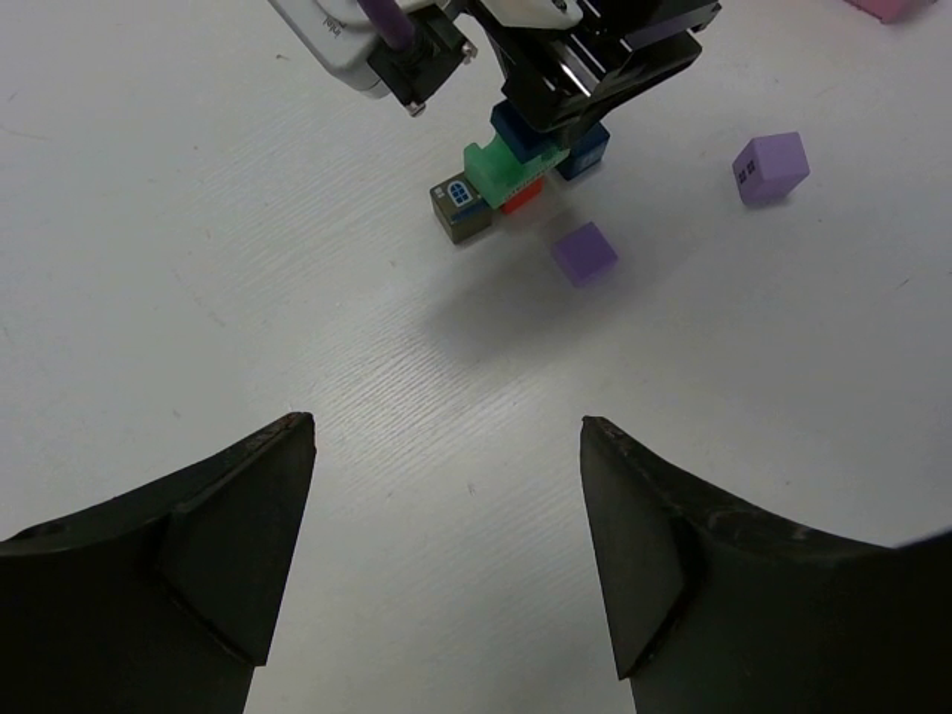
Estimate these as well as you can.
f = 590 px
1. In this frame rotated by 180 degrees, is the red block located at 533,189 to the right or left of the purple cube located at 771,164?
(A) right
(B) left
A
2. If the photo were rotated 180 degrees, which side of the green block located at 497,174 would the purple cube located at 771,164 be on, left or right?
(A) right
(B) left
B
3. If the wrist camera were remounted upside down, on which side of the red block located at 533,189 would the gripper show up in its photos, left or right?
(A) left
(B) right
B
